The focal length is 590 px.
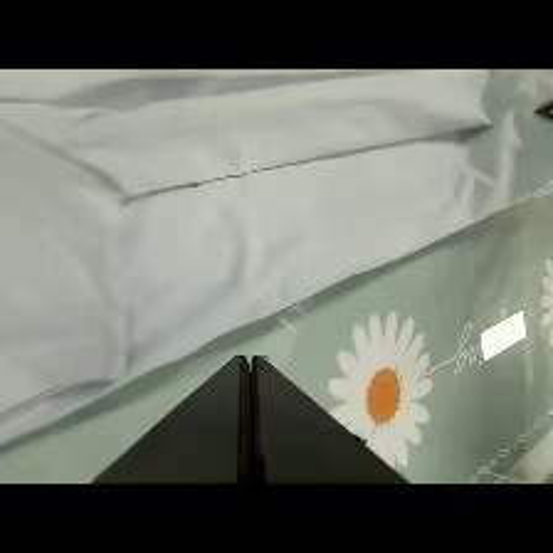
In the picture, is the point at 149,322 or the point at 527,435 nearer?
the point at 149,322

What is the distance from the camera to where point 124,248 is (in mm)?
283

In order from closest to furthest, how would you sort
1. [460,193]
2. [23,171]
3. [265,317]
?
[23,171] → [265,317] → [460,193]

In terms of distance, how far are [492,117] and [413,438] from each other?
273 mm

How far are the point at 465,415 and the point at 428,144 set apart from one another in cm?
22.6

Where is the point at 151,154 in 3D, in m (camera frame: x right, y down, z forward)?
(-0.052, -0.064, 0.289)

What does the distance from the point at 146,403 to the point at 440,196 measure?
11.15 inches

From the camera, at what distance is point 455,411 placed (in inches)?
19.11

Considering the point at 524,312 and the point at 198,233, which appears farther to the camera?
the point at 524,312

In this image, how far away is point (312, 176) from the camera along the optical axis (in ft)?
1.189

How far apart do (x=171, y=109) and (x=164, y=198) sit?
4.4cm

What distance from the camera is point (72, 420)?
27.0 centimetres

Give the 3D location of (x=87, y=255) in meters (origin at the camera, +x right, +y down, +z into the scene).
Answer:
(-0.078, -0.014, 0.271)

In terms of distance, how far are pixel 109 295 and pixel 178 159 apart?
0.253 ft

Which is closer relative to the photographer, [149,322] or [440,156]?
[149,322]

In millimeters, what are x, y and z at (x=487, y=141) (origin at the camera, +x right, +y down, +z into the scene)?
(192, -121, 496)

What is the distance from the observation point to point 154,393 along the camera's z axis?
0.976 ft

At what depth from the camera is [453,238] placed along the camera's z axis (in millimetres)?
469

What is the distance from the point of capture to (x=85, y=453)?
10.81 inches

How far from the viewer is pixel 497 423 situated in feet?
1.748

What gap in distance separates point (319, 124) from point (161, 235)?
0.133m

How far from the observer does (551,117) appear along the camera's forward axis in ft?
1.764

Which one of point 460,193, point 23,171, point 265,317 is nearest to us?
point 23,171
